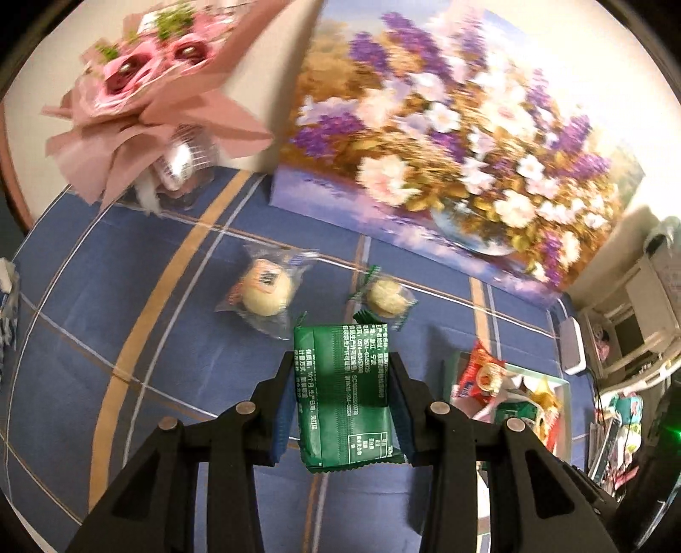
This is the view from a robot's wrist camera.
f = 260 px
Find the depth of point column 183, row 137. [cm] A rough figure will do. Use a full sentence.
In camera coordinates, point column 183, row 137 has a depth of 21 cm.
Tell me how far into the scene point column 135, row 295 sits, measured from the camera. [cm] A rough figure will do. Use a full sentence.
Seen from the camera, point column 135, row 295 lies at a depth of 24 cm.
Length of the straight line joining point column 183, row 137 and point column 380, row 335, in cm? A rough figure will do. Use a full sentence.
Between point column 183, row 137 and point column 380, row 335, the distance is 28 cm.
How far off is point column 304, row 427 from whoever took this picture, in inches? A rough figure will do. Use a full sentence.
The distance from the camera to point column 304, row 427 is 4 in.
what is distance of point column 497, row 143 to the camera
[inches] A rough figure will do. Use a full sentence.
The camera sees point column 497, row 143 at a depth of 10 in.
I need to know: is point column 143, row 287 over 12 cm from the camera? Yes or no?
Yes.
